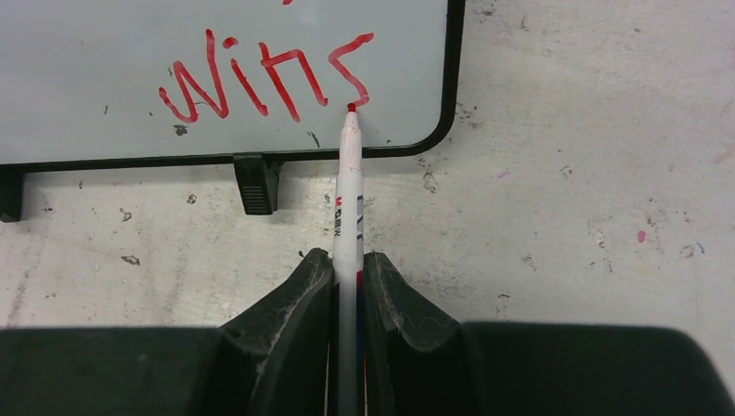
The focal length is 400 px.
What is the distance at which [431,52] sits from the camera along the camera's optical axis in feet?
0.470

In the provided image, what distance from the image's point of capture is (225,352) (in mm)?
35

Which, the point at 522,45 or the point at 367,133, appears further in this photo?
the point at 522,45

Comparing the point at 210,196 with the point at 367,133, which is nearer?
the point at 367,133

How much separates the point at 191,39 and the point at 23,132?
101mm

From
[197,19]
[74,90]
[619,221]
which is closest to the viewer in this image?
[197,19]

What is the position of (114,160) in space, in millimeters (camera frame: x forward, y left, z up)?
(185, 119, 23)

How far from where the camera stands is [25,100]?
0.533 feet

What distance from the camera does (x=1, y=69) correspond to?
152 millimetres

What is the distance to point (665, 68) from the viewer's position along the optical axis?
0.652 feet

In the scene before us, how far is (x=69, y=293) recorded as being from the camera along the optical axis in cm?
20.6

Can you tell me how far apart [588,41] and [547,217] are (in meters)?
0.092

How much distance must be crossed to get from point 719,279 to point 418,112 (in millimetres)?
159

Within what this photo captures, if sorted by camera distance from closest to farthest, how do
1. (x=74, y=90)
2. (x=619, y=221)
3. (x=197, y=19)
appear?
(x=197, y=19)
(x=74, y=90)
(x=619, y=221)

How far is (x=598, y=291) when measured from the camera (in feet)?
0.619

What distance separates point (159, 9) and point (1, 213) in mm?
147

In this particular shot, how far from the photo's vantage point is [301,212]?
0.664 feet

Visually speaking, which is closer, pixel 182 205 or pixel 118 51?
pixel 118 51

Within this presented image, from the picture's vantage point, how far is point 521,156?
198 millimetres

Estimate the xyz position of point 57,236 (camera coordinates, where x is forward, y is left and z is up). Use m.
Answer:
(0.210, 0.168, -0.015)

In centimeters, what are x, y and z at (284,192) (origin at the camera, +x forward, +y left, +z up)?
(20.4, 4.2, 0.8)

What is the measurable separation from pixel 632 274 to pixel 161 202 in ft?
0.768
